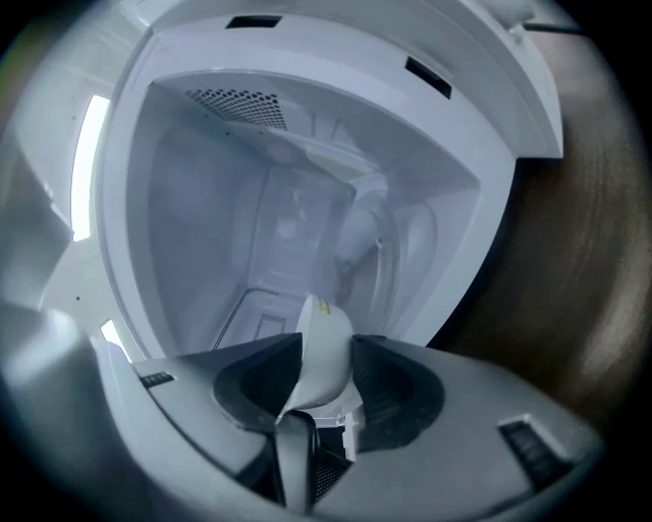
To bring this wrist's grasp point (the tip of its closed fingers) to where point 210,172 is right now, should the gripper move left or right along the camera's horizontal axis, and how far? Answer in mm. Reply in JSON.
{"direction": "left", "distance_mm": 97}

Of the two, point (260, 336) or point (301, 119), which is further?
point (260, 336)

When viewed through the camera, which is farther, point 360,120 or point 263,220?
point 263,220

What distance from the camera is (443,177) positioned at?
69mm

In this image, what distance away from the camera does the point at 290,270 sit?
36.5cm

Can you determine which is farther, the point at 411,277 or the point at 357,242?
the point at 357,242

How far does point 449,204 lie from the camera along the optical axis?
0.07 meters

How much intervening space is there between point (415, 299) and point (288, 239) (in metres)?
0.29

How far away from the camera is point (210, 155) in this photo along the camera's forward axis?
9.5cm

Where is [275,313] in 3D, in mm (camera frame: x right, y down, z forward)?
(-119, 123, 328)

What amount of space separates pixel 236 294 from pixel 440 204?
13.71 inches

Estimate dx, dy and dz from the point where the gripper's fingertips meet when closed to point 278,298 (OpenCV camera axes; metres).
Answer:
(-0.112, 0.041, 0.248)

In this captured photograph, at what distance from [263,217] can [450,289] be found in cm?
32.3

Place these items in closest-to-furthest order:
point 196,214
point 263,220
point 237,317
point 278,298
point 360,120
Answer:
point 360,120, point 196,214, point 237,317, point 263,220, point 278,298

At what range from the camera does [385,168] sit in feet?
0.34

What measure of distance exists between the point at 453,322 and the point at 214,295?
0.28 metres

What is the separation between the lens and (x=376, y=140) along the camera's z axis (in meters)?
0.07

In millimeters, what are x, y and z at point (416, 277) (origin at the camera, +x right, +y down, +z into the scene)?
(57, 12, 91)

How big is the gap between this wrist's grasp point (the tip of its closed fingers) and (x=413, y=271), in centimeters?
7.9

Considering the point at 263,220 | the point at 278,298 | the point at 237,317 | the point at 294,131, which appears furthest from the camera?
the point at 278,298

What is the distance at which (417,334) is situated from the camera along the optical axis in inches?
3.53

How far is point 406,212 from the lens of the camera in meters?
0.11

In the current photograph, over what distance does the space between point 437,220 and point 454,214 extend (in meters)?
0.01

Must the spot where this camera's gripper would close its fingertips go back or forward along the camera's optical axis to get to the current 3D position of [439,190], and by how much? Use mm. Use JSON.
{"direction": "back", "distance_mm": 29}

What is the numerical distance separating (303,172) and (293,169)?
0.73 inches

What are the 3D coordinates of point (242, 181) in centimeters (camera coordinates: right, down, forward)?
(-11.7, -10.6, 18.3)

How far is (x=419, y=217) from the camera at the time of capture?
97 millimetres
